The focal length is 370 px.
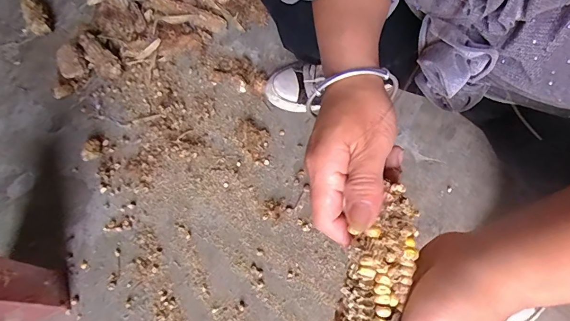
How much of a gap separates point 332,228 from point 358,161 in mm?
43

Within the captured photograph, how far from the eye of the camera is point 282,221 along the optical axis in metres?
0.546

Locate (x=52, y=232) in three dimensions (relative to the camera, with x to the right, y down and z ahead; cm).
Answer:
(-32.4, 9.9, 54.2)

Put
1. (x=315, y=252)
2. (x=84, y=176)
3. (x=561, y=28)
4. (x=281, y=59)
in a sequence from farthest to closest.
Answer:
(x=281, y=59)
(x=84, y=176)
(x=315, y=252)
(x=561, y=28)

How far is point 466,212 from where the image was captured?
544mm

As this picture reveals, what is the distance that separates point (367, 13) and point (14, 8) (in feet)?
2.644

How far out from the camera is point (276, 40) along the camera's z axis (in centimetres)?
69.5

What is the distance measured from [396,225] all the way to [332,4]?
0.157 m

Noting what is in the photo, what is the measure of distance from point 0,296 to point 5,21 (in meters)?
0.598

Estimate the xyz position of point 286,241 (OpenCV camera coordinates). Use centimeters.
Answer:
(0.3, 11.4, 53.4)

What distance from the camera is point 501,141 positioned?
22.86 inches

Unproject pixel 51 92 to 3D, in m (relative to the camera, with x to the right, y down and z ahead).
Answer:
(-0.398, -0.118, 0.644)

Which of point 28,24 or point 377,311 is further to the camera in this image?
point 28,24

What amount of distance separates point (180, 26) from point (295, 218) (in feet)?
1.325

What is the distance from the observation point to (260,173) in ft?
1.900

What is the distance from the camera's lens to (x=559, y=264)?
0.178 meters

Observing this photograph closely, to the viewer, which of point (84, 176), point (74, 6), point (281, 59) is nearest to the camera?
point (84, 176)

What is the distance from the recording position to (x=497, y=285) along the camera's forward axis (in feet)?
0.599

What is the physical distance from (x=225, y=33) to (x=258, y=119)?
21.2cm

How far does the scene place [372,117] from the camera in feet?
0.691

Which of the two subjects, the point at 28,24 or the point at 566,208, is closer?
the point at 566,208

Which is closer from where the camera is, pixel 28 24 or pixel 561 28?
pixel 561 28

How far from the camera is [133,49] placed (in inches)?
24.68
